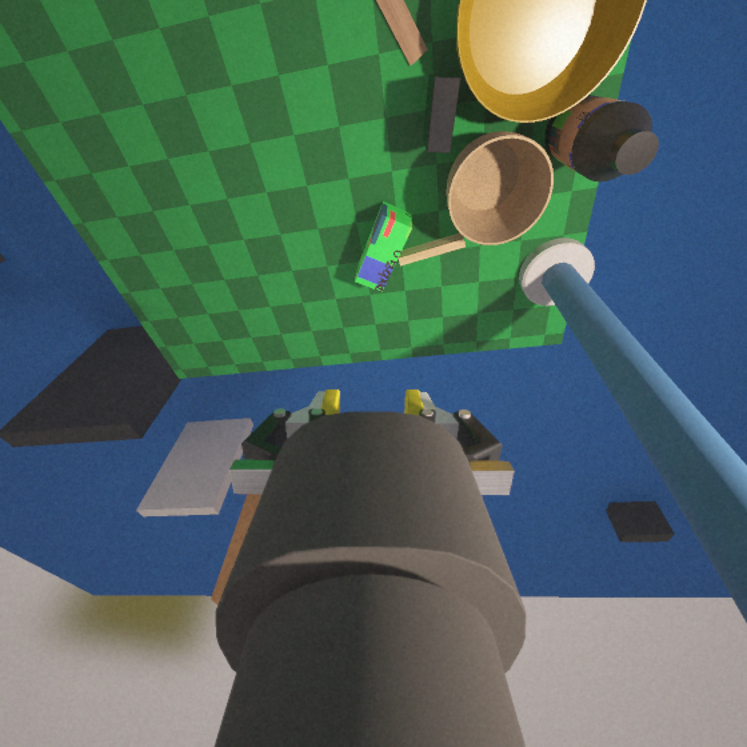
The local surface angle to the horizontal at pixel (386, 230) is 1 deg.
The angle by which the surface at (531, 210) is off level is 87 deg.
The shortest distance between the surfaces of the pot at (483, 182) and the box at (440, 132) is 1.4 cm.
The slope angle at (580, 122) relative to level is 90 deg.
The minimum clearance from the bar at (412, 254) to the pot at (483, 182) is 2.1 cm.
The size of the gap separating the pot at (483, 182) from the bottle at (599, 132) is 1.6 cm.
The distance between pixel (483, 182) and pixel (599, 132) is 13.5 cm.
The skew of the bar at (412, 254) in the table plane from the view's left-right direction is 19 deg.
